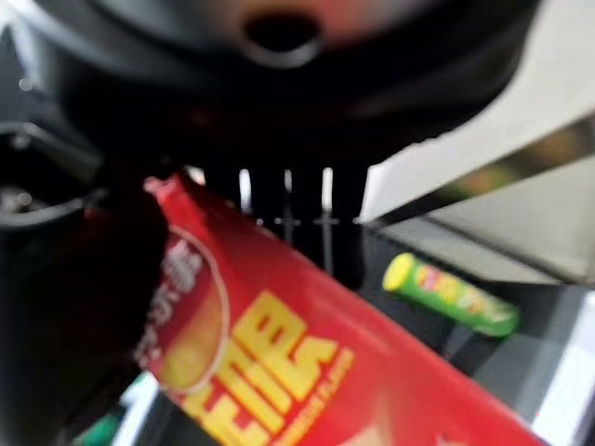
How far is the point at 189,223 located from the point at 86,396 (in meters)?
0.048

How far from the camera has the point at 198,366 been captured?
0.245 ft

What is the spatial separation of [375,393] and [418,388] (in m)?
0.012

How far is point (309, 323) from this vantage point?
0.245 feet

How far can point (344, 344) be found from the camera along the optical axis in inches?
2.99

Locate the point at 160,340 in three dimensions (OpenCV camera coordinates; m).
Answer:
(-0.038, 0.030, 0.079)

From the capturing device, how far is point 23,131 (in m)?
0.058

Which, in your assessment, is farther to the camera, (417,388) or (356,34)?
(417,388)

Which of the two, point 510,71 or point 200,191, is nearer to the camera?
point 510,71

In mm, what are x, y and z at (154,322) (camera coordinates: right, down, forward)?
(-40, 25, 79)

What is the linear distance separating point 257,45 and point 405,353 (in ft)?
0.272

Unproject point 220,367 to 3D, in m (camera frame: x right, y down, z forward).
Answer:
(-0.020, 0.035, 0.073)

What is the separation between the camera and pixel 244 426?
7.2 cm

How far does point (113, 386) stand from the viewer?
0.073 meters

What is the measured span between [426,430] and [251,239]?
6.9 centimetres

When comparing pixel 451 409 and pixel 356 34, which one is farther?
pixel 451 409

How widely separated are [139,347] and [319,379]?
0.167 ft

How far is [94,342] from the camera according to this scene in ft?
0.213

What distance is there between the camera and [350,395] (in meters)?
0.074

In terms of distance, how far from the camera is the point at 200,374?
7.4 centimetres

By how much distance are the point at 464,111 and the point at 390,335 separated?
6.1 cm
